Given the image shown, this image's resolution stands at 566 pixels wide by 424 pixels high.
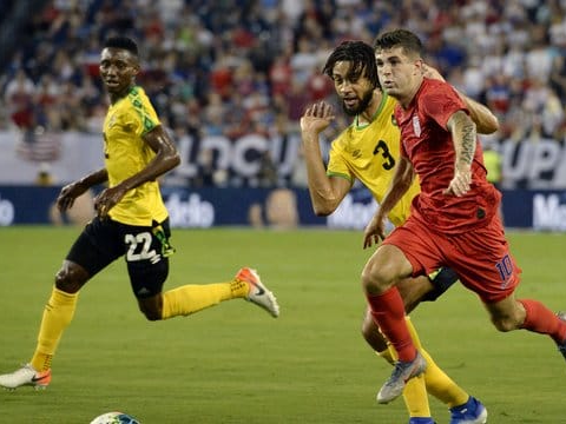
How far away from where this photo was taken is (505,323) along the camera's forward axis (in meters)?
17.0

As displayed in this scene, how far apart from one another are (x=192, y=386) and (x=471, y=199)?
443 centimetres

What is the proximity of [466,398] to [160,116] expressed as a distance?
40.0m

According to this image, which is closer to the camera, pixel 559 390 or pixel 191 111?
pixel 559 390

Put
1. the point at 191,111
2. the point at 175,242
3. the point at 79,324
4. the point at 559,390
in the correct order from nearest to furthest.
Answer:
1. the point at 559,390
2. the point at 79,324
3. the point at 175,242
4. the point at 191,111

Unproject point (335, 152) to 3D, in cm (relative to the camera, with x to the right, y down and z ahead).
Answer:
(31, -35, 1787)

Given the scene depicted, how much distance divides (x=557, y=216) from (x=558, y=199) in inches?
13.7

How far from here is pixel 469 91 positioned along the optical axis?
188 ft

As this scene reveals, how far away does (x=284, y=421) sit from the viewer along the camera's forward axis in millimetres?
17516

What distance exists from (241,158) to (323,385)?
33949 mm

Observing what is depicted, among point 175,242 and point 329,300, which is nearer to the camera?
point 329,300

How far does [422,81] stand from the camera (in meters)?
16.2

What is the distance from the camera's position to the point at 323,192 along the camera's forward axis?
17.2 metres

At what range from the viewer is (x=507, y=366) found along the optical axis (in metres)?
22.3

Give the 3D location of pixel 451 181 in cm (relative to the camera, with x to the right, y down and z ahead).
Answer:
(88, -16, 1578)

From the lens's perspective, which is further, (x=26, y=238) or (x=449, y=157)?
(x=26, y=238)

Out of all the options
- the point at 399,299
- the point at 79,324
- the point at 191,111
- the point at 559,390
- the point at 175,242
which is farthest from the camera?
the point at 191,111

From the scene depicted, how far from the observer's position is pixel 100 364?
22.4m

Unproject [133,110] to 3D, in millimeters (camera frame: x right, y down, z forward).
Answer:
(-997, -682, 20083)

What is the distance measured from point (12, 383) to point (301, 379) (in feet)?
8.24

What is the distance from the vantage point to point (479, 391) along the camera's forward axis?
1988 centimetres

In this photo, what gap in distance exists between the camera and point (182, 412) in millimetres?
18034

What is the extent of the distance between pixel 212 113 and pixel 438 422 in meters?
40.2
